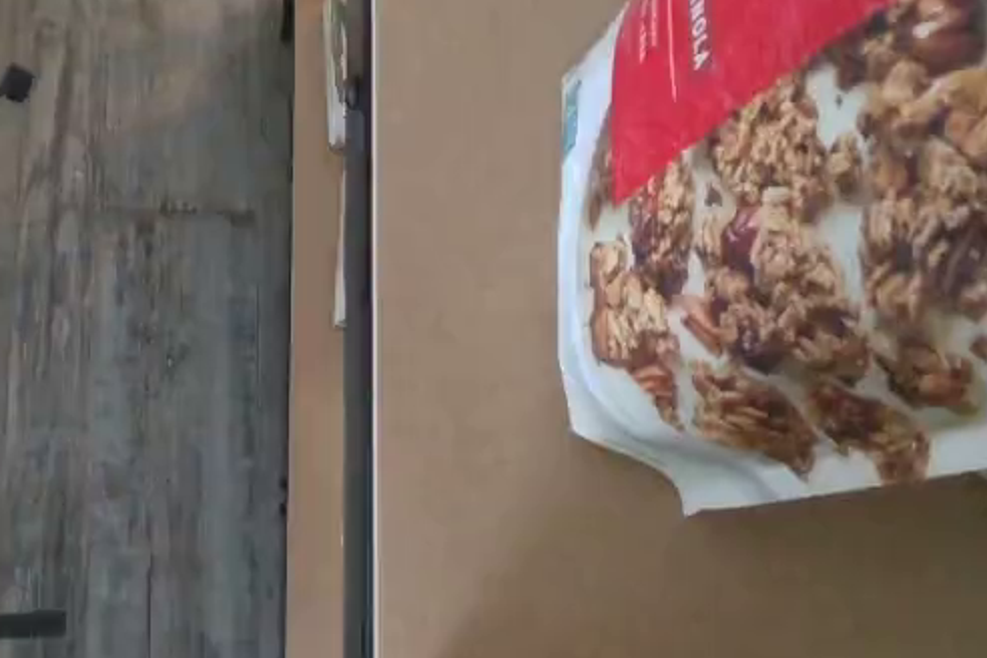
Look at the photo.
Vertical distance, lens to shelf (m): 0.278
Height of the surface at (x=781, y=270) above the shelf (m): 0.089
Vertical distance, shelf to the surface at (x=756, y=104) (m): 0.092
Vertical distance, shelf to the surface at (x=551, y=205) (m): 0.000
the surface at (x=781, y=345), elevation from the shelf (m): 0.081
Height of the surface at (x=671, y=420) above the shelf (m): 0.036
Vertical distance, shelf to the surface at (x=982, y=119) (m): 0.133
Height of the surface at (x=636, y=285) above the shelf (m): 0.049
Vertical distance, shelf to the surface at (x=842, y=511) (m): 0.000
